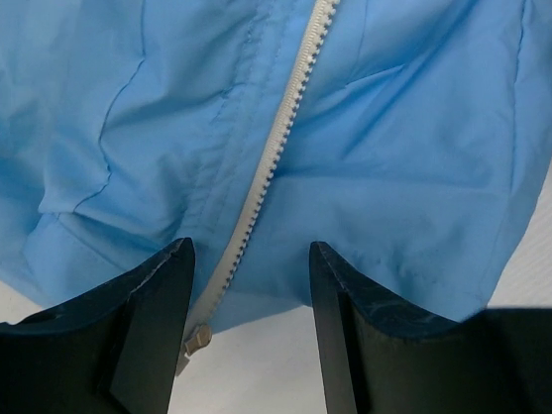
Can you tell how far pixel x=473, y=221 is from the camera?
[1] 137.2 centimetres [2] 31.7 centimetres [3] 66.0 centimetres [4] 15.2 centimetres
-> [4]
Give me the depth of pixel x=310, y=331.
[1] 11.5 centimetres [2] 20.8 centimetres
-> [2]
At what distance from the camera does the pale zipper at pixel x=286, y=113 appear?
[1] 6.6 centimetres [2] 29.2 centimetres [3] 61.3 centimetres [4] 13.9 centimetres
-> [4]
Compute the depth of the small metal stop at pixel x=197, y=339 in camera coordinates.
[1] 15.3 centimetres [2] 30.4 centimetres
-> [1]
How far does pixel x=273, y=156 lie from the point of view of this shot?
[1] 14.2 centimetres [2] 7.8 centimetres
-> [1]
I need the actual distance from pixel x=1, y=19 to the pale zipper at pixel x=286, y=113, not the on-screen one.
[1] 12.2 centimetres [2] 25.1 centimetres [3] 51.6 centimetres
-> [1]
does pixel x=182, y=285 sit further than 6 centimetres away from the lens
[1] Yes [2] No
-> [1]
